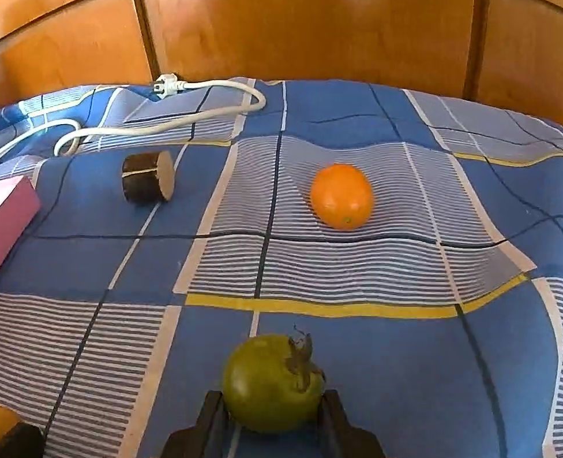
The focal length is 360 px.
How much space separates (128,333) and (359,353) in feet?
0.332

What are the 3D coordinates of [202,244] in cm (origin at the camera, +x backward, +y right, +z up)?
(-18.7, -4.2, -0.8)

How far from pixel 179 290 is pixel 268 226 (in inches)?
2.37

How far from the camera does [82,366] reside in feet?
0.424

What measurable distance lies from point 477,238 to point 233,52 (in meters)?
0.338

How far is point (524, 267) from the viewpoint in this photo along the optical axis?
149 millimetres

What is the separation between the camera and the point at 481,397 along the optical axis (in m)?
0.103

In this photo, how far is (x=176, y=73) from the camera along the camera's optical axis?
0.401 metres

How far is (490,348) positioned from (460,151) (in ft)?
0.628

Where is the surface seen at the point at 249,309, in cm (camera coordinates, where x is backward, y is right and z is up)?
(-15.1, -1.4, -3.5)

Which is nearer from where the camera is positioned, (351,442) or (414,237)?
(351,442)

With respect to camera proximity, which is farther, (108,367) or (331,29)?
(331,29)

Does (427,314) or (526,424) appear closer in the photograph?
(526,424)

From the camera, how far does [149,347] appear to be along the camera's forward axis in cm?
13.7

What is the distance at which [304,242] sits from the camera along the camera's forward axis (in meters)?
0.184

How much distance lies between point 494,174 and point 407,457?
8.84 inches

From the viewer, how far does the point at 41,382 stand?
12.2 cm

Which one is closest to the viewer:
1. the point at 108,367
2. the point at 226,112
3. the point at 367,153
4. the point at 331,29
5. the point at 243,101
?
the point at 108,367

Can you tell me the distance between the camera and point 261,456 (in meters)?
0.099

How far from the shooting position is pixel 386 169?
234mm

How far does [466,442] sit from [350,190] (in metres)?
0.129

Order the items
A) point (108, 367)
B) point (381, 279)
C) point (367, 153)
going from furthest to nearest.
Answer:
point (367, 153) → point (381, 279) → point (108, 367)

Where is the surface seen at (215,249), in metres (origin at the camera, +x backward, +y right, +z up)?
(-0.183, -0.034, -0.010)
